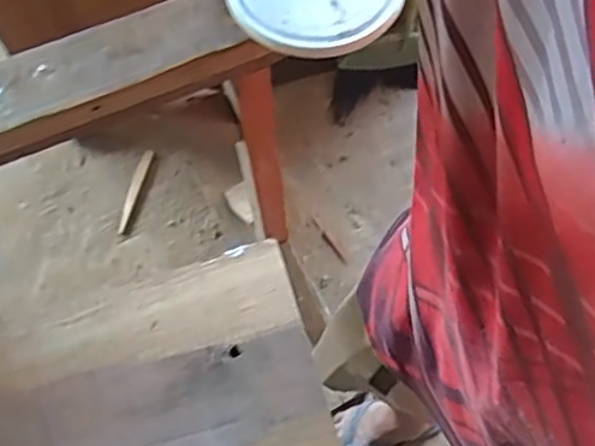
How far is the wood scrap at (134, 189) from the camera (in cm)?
151.4
